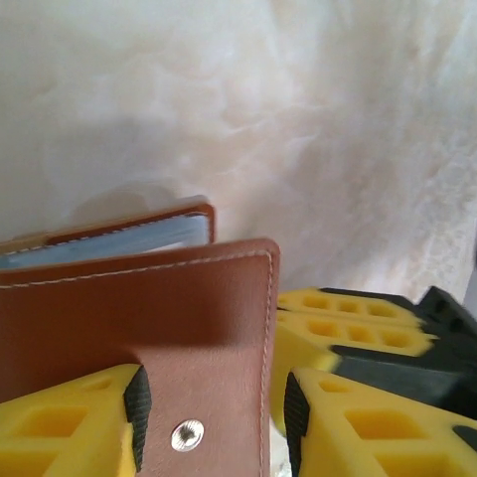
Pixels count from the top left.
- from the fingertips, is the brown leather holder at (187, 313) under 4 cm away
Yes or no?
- Yes.
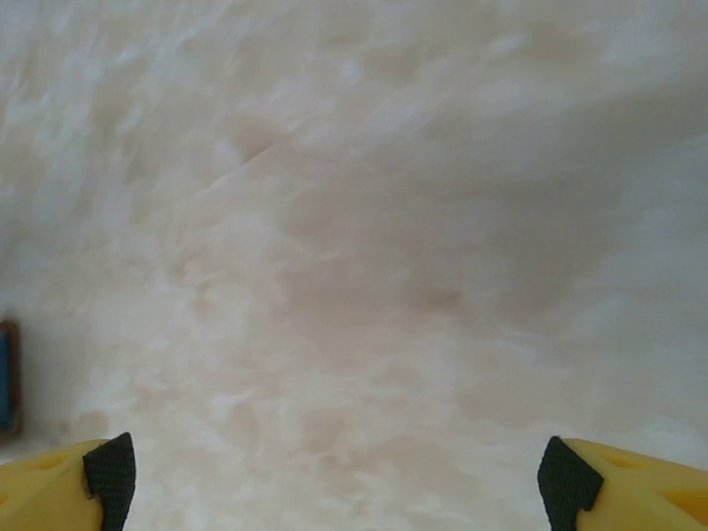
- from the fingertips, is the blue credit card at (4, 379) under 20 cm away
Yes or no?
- No.
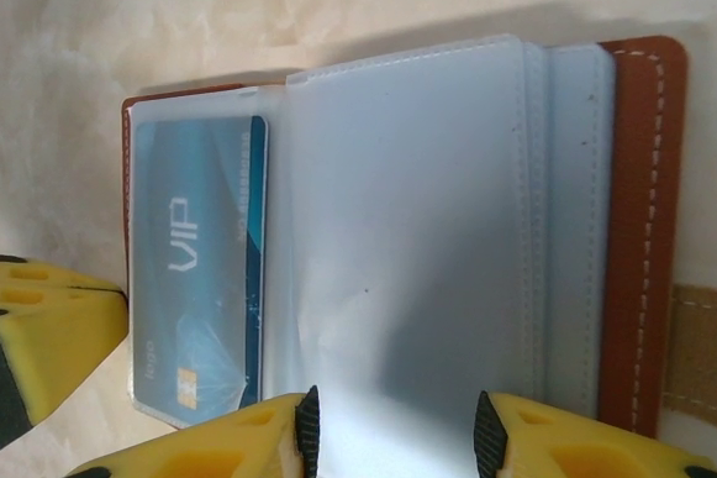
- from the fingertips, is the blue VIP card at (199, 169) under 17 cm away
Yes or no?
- Yes.
